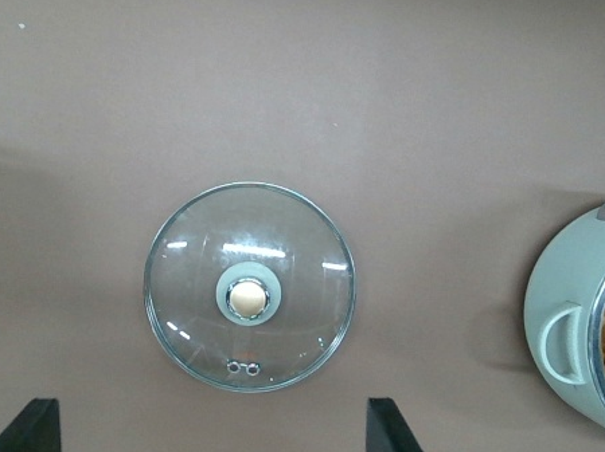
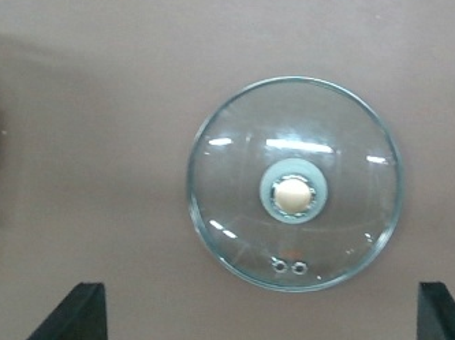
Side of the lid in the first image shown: left.
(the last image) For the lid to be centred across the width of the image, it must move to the left.
